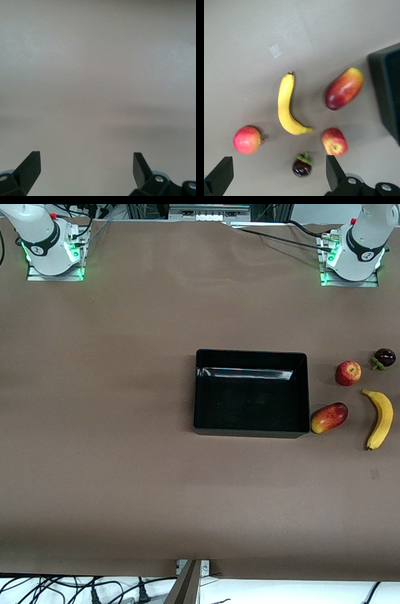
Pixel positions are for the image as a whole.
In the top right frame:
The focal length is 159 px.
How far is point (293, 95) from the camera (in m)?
0.453
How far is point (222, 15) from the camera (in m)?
0.390
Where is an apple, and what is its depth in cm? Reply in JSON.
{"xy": [334, 141], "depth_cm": 42.6}
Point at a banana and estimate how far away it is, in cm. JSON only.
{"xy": [288, 107], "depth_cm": 43.9}
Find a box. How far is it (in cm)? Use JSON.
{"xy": [399, 93], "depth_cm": 44.0}
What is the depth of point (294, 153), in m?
0.516
